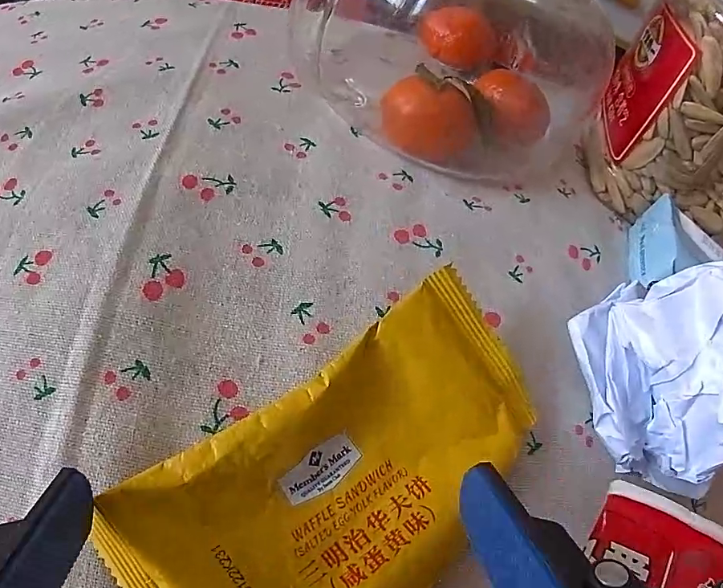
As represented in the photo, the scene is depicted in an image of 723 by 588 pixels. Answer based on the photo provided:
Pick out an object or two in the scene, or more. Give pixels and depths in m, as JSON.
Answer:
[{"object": "crumpled white paper ball", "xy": [696, 364], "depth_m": 0.128}, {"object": "yellow snack wrapper", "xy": [327, 500], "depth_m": 0.123}]

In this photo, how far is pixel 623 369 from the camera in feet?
0.482

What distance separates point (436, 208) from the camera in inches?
7.71

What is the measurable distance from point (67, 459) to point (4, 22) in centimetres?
26.0

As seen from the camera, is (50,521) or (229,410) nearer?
(50,521)

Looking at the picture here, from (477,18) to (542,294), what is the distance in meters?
0.107

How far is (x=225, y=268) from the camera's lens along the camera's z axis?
159mm

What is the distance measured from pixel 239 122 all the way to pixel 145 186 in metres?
0.051

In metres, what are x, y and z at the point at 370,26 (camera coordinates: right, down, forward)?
(0.007, -0.100, 0.167)

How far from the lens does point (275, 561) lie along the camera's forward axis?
0.363 feet

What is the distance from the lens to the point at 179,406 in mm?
133

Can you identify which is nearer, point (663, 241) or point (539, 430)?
point (539, 430)

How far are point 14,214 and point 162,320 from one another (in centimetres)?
7.5

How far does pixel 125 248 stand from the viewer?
0.150 metres

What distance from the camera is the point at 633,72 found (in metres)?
0.206

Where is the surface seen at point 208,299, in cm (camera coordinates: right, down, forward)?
(-4.8, 0.1, 15.1)

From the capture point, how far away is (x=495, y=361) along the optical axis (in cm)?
14.9

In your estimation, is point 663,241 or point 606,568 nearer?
point 606,568
